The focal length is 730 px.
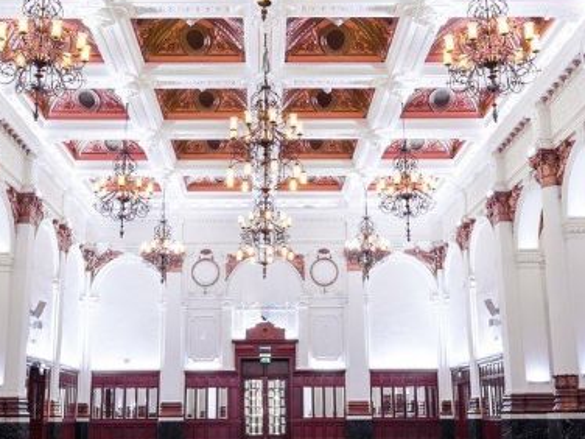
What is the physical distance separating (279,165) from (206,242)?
7.33 meters

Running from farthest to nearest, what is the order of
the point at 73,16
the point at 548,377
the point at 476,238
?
the point at 476,238 > the point at 548,377 > the point at 73,16

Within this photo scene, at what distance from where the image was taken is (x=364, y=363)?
18.0 meters

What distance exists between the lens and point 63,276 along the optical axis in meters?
16.1

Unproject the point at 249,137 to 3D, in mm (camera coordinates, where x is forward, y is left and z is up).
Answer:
(10510, 624, 1142)

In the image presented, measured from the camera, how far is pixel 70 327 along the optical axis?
54.6 ft

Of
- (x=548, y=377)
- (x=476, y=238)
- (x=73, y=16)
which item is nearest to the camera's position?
(x=73, y=16)

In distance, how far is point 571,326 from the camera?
36.0 ft

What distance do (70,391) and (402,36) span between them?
11112 millimetres

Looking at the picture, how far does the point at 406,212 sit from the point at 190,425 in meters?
8.41

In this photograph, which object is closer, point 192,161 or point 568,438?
point 568,438

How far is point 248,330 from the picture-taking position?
18.3 meters

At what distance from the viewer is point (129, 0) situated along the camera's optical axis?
9881 millimetres

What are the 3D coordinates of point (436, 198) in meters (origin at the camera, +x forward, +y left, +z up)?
(17.96, -3.49, 0.46)

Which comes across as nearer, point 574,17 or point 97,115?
point 574,17

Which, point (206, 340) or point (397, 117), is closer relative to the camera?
point (397, 117)

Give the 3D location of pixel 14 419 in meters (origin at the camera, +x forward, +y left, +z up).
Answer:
(11.92, 4.70, -3.39)

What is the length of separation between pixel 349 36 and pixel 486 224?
578cm

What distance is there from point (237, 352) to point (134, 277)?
3.28m

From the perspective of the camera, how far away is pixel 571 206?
36.7 ft

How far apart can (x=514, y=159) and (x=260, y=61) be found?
5.02 m

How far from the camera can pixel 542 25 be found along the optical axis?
36.6 feet

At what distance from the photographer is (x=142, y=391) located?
1767 centimetres
